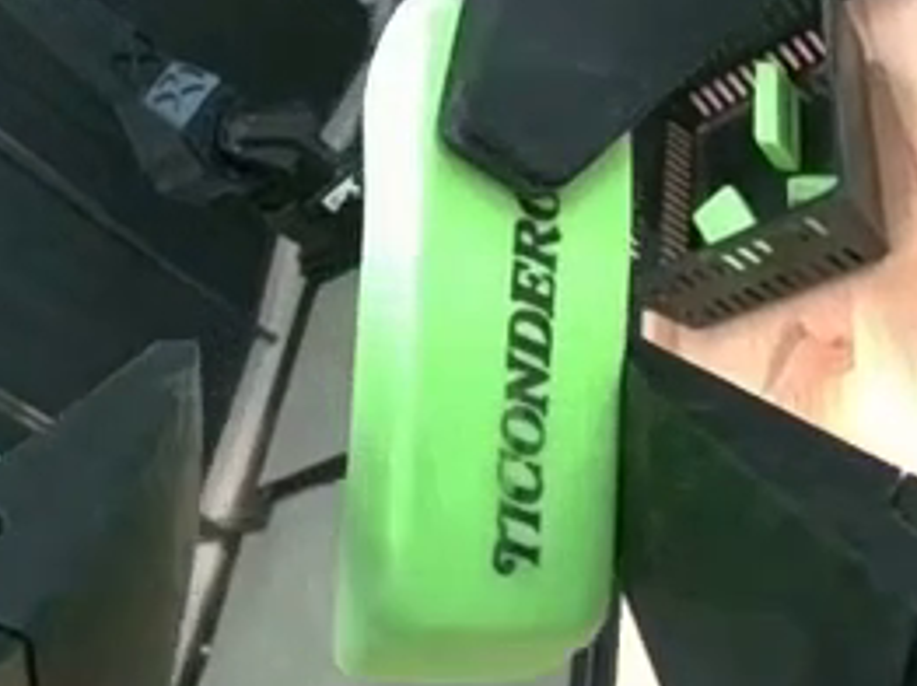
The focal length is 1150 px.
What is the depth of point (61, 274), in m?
2.522
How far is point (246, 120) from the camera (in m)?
0.729
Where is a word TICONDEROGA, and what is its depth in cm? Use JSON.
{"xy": [526, 362], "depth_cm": 9.3}
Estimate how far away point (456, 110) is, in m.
0.092
